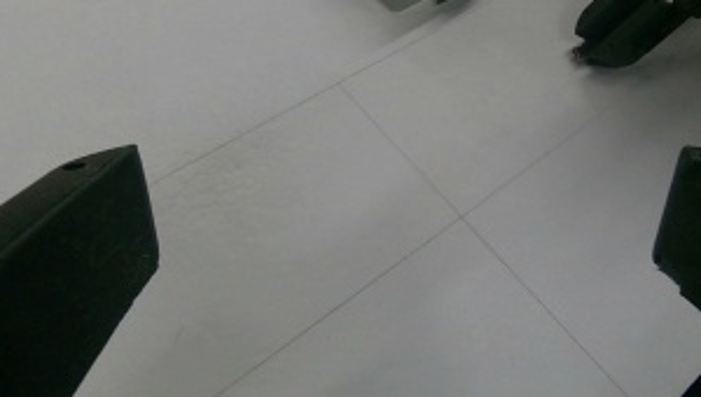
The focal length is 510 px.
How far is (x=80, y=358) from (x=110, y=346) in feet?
0.441

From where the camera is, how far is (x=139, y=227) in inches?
3.36

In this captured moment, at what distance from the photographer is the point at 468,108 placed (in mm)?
252

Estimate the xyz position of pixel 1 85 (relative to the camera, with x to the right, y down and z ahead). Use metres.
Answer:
(-0.167, -0.054, 0.249)

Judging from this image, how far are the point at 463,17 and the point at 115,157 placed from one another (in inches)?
9.62

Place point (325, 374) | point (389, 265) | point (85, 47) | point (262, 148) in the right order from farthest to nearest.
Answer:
point (85, 47) → point (262, 148) → point (389, 265) → point (325, 374)

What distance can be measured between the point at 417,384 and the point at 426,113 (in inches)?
5.04

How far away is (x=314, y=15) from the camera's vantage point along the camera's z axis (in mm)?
279

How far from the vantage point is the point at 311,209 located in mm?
222

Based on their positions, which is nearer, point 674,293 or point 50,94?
point 674,293

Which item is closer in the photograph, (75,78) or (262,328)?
(262,328)

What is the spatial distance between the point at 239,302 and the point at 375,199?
7.2cm

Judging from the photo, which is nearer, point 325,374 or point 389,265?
point 325,374

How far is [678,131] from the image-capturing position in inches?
9.84

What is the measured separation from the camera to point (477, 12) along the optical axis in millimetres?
285

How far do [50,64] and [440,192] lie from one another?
0.660 ft

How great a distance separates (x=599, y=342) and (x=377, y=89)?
6.02 inches

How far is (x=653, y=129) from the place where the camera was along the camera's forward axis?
0.821ft

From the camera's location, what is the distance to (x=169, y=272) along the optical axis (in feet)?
0.677

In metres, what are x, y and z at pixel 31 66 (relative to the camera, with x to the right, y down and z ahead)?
(-0.157, -0.065, 0.255)

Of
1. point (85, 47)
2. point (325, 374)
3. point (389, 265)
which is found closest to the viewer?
point (325, 374)

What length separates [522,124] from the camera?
248mm

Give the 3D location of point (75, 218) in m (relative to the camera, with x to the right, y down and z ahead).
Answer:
(-0.038, 0.003, 0.071)
